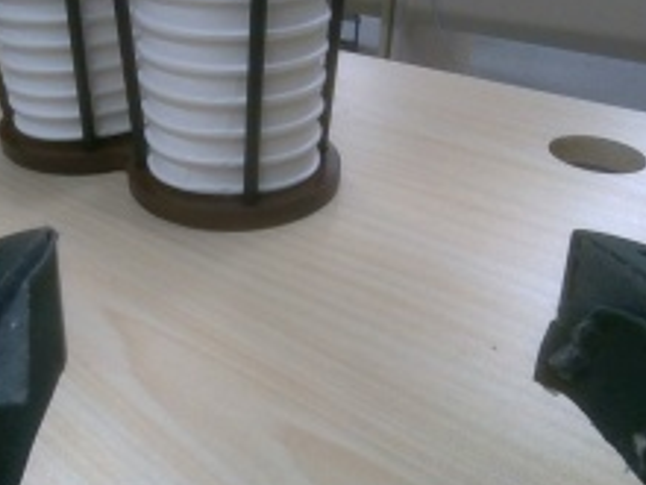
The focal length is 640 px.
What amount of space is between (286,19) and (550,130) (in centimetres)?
20.2

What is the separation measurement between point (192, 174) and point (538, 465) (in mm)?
174

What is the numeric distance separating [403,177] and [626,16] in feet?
4.852

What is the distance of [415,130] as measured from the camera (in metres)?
0.378

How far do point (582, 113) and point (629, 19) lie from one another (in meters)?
1.344

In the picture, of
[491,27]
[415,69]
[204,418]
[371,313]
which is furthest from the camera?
[491,27]

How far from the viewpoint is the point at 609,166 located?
34.9 centimetres

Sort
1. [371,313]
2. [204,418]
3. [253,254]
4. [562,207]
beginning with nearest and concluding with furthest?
[204,418] → [371,313] → [253,254] → [562,207]

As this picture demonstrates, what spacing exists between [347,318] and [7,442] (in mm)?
171

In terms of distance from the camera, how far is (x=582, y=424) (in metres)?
0.199

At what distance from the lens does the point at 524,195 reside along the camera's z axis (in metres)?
0.316

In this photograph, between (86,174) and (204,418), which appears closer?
(204,418)

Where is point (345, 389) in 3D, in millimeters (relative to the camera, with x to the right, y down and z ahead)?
(6, 46, 206)

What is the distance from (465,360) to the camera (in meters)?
0.220

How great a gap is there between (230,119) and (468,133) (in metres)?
0.169

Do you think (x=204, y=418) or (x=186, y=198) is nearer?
(x=204, y=418)

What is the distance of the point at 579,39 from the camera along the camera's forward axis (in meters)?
1.620

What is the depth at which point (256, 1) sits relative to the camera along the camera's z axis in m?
0.229

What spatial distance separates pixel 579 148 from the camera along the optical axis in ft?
1.204

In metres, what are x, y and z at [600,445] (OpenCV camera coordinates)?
(0.078, 0.057, 0.193)

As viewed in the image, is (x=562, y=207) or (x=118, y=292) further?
(x=562, y=207)

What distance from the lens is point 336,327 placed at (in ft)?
0.752

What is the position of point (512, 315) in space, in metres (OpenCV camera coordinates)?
(0.067, 0.026, 0.240)
